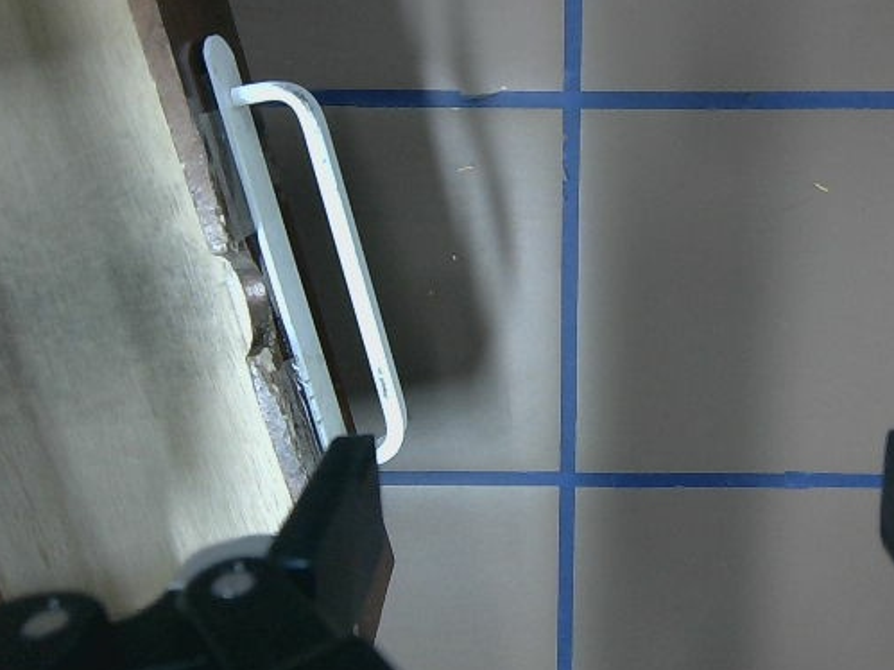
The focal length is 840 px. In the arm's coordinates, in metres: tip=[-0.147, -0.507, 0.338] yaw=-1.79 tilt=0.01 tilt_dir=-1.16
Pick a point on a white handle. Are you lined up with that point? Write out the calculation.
White handle: pixel (235, 97)
Where the gripper would land: (597, 201)
Gap right in the picture ≈ -0.140 m
Gap up in the picture ≈ 0.065 m
Picture right, in the arm's axes = (cos(yaw), sin(yaw)) = (cos(-1.79), sin(-1.79)) = (-0.217, -0.976)
Picture up, in the arm's axes = (-sin(yaw), cos(yaw)) = (0.976, -0.217)
Move = gap right · picture right + gap up · picture up = -0.140 · (-0.217, -0.976) + 0.065 · (0.976, -0.217) = (0.094, 0.123) m
Target = tip + move = (-0.147, -0.507) + (0.094, 0.123) = (-0.053, -0.384) m
Distance to move = √(0.094² + 0.123²) = 0.155 m
Lined up (within 0.02 m)? 0.155 ≥ 0.02, so no
